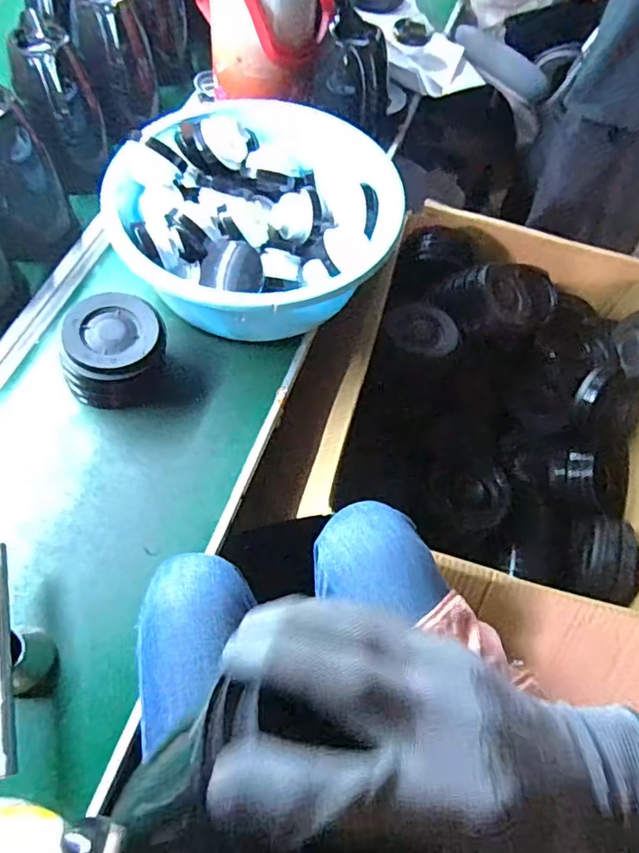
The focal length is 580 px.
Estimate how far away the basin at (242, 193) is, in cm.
78.6
